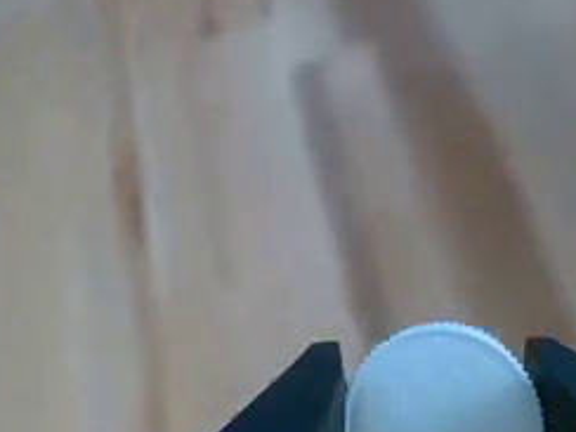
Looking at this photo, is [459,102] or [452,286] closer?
[452,286]

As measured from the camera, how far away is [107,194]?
0.401m

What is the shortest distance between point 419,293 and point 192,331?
103 millimetres

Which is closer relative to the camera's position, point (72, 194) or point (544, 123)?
point (544, 123)

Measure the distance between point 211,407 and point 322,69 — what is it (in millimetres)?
181

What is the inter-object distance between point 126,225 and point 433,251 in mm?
154

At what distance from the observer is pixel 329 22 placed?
416 mm

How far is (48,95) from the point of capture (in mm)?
449

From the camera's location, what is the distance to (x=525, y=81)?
14.30 inches

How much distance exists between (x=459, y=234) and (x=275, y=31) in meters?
0.163

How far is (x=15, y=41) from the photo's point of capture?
0.479m

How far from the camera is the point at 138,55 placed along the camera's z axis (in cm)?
44.4

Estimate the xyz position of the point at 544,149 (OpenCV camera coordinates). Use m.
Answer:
(0.118, -0.030, 0.343)

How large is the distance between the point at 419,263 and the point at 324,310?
4.6 cm

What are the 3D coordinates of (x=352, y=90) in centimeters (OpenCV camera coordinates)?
(3.4, -6.3, 39.0)

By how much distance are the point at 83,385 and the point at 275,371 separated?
0.293 ft

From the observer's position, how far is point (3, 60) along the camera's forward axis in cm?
47.4

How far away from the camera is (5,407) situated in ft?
1.174

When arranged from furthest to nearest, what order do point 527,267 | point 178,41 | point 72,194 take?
point 178,41, point 72,194, point 527,267

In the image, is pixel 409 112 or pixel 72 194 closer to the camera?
pixel 409 112

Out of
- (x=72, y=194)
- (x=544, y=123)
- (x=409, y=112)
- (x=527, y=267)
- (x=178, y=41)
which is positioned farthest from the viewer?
(x=178, y=41)

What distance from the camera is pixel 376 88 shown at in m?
0.386

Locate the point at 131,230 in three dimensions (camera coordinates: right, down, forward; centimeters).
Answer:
(-7.6, 0.7, 38.6)
